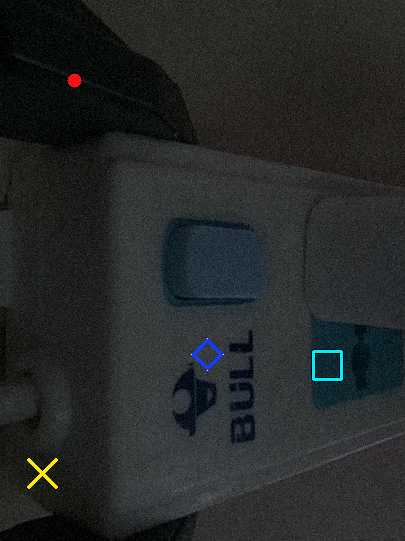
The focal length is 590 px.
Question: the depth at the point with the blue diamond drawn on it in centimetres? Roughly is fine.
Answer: about 9cm

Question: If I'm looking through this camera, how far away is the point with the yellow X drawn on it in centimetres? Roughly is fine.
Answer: about 9cm

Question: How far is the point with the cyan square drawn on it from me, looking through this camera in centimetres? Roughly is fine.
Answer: about 11cm

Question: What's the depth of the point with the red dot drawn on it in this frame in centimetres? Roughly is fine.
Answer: about 7cm

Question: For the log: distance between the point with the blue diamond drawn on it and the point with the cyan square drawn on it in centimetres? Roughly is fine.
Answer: about 3cm

